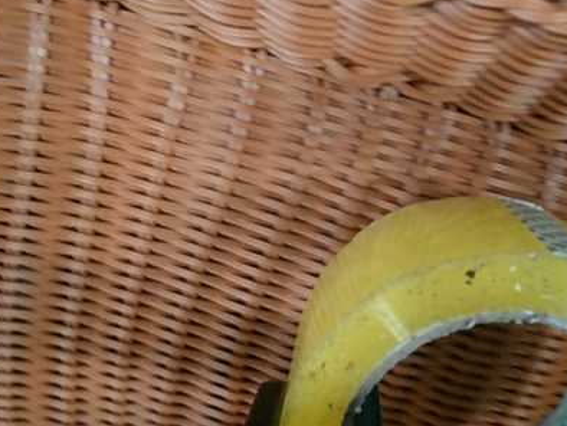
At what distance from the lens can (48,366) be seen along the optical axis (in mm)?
222

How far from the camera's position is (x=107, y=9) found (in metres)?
0.190

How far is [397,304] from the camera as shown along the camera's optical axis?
0.122 m

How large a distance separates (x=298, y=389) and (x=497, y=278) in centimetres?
5.3

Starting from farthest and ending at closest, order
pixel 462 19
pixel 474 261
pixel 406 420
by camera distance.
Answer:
pixel 406 420 > pixel 462 19 > pixel 474 261

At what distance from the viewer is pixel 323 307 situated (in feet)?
0.485

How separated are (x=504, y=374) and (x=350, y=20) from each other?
0.146 m

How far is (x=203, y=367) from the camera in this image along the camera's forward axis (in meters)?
0.220

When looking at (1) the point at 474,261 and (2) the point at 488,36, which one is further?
(2) the point at 488,36

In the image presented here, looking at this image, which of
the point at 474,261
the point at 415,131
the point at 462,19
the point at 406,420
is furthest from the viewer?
the point at 406,420

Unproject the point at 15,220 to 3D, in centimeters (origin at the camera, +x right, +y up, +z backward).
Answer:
(-9.4, -0.3, -20.9)

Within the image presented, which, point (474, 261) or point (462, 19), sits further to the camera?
point (462, 19)

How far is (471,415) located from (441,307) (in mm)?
119

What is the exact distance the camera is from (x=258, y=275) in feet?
0.686

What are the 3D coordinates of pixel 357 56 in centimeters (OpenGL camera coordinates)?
(2.4, 5.0, -17.7)

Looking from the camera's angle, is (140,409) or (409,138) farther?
(140,409)

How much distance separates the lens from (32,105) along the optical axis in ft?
0.653

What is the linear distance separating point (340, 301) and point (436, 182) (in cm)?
7.9

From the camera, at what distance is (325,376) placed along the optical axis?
0.424 feet

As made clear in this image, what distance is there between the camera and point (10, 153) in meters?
0.204

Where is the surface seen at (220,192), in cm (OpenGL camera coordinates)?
(-2.2, 0.7, -20.3)

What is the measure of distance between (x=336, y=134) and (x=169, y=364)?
0.109m
